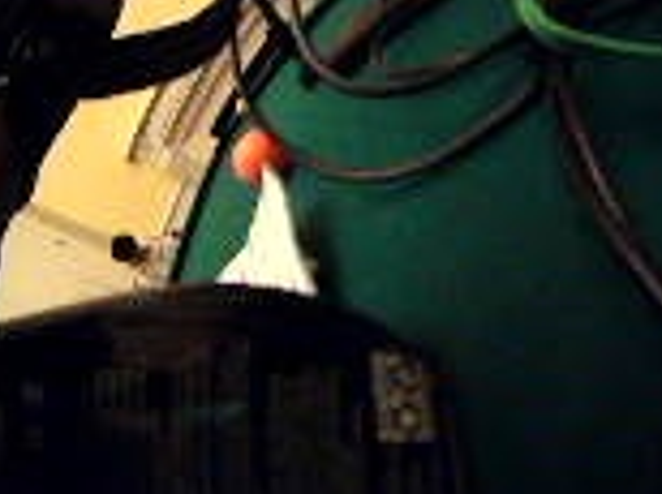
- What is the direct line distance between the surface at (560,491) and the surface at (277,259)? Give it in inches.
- ~6.9 inches.
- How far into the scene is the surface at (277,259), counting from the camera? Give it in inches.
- ~7.7 inches.
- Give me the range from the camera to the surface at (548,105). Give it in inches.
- ~4.0 inches.
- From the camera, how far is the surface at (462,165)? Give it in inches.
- ~5.2 inches.
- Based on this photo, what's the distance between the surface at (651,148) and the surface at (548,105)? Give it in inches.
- ~1.9 inches.
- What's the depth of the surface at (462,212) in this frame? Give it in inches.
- ~4.8 inches.
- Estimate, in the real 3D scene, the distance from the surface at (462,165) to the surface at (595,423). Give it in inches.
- ~4.4 inches.
